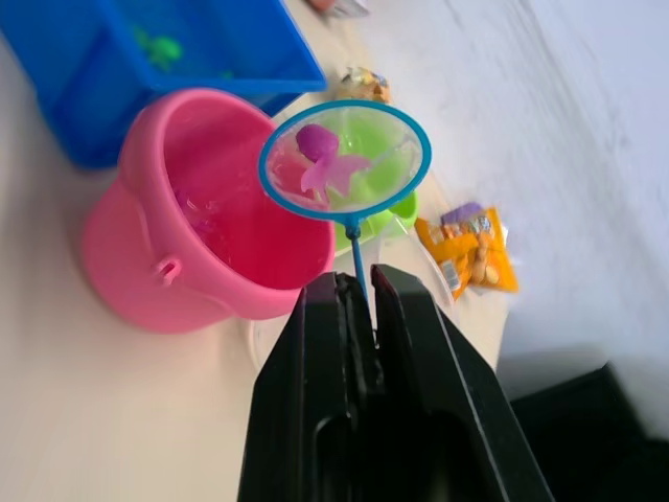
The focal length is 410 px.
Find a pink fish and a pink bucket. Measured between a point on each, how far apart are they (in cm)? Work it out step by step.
Pink fish: at (330, 169), depth ≈ 18.6 cm
Pink bucket: at (175, 272), depth ≈ 17.4 cm
Difference across the image ≈ 8.1 cm
Depth difference = 18.6 - 17.4 = 1.2 cm
Distance = √(difference across the image² + depth difference²) = √(8.1² + 1.2²) = 8.2 cm
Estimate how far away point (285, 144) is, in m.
0.19
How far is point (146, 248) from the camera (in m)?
0.18
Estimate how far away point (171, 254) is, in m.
0.17
